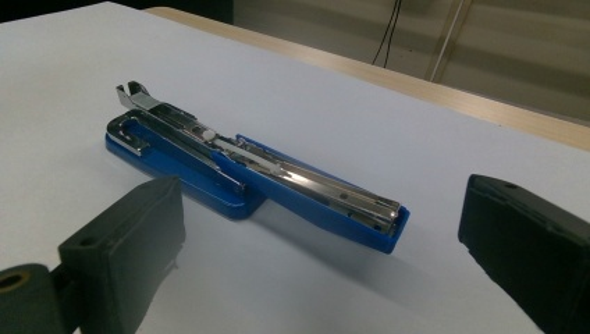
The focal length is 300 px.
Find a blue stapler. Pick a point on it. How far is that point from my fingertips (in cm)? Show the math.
Where the fingertips would meet: at (318, 184), depth ≈ 11.2 cm
Blue stapler: at (234, 173), depth ≈ 17.9 cm
Ahead = object depth - fingertip depth = 17.9 - 11.2 = 6.7 cm
Right of the fingertips ≈ -4.4 cm
Down from the fingertips ≈ -0.3 cm
Straight-line distance = sqrt(ahead^2 + right^2 + down^2) = sqrt(6.7^2 + (-4.4)^2 + (-0.3)^2) = 8.0 cm
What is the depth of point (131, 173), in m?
0.21
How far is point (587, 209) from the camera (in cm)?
20.6
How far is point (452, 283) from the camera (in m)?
0.16
